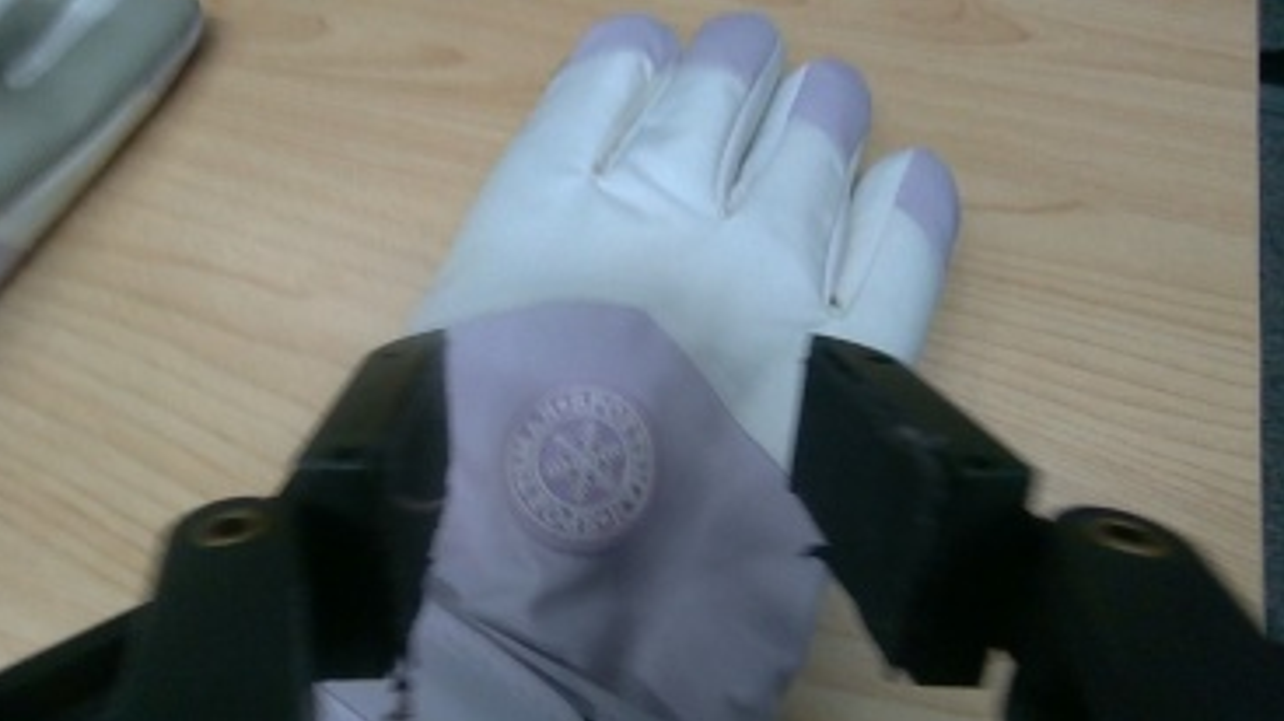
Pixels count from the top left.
Measured from the camera, the round embossed badge is 12.6 cm away.
The real-world width of the round embossed badge is close to 2.5 cm.
